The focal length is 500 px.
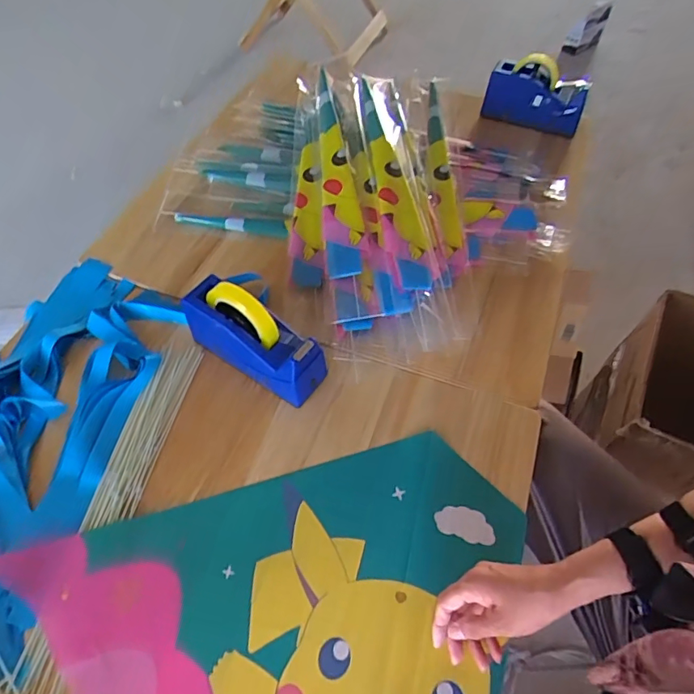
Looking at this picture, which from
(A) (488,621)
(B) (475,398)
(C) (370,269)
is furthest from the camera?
(C) (370,269)

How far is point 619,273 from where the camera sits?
5.591 feet

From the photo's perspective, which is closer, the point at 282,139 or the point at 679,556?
the point at 679,556

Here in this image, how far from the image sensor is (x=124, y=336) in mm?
765

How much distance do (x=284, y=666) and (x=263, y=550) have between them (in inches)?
4.71

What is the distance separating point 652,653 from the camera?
288 mm

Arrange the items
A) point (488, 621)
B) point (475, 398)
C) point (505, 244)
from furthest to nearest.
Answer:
point (505, 244) → point (475, 398) → point (488, 621)

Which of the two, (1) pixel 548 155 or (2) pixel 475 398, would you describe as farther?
(1) pixel 548 155

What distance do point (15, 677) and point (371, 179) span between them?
83.4 centimetres

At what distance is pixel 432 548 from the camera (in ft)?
1.942

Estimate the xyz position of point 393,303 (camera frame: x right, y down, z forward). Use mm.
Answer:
(71, -66, 763)

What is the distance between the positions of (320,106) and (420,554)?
86.4 cm

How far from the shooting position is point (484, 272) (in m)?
0.848

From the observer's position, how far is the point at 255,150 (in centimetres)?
102.7

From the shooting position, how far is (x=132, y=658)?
0.520 meters

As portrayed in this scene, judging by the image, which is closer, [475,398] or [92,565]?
[92,565]

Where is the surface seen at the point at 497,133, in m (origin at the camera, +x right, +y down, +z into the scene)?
(0.329, -0.469, 1.091)

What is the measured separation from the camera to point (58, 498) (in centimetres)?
61.1

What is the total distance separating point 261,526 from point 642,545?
401mm

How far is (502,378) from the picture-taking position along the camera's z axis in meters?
0.763

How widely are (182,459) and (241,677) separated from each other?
0.257 meters

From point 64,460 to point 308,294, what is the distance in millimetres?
412

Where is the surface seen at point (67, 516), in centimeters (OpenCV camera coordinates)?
(-33.6, 20.4, 59.9)
